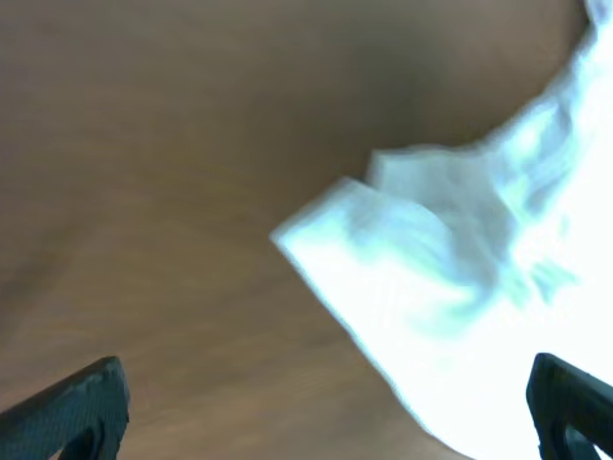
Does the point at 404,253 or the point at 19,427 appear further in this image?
the point at 404,253

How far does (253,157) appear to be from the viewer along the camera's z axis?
263 mm

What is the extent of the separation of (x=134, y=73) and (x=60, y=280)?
5.20 inches

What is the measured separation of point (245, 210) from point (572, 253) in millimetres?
248

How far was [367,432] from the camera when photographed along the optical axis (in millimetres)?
225

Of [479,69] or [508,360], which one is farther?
[479,69]

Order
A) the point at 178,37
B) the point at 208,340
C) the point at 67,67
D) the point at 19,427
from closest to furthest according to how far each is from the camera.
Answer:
the point at 19,427, the point at 208,340, the point at 67,67, the point at 178,37

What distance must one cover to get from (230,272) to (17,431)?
0.169 meters

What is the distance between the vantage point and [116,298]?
8.52 inches

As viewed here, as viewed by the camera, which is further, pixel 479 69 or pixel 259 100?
pixel 479 69

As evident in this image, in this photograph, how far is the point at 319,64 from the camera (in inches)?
11.86

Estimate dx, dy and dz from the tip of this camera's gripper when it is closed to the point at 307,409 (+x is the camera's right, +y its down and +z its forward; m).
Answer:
(-0.004, 0.062, 0.126)

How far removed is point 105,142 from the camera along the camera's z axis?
0.794ft

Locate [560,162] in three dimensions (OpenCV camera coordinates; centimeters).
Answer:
(21.2, -5.6, 33.2)

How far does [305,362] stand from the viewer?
0.229 m

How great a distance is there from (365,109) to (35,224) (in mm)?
216

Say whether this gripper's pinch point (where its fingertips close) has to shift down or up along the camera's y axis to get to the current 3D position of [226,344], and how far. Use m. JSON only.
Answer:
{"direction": "down", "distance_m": 0.027}

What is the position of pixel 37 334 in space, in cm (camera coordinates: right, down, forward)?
(-12.7, 4.9, 20.3)

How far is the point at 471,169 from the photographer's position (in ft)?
0.999

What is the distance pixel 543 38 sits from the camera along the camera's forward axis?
1.261 feet

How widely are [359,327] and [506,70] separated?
10.60 inches

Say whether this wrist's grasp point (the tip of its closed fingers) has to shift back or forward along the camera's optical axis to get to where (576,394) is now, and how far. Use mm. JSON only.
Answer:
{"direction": "back", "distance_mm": 21}

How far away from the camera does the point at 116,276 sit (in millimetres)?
220

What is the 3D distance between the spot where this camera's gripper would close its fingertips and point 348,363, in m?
0.147

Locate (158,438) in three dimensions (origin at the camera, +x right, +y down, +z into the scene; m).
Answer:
(-0.070, 0.099, 0.200)

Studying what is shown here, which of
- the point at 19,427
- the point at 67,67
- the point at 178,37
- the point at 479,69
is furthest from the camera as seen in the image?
the point at 479,69

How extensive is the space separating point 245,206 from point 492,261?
0.170 metres
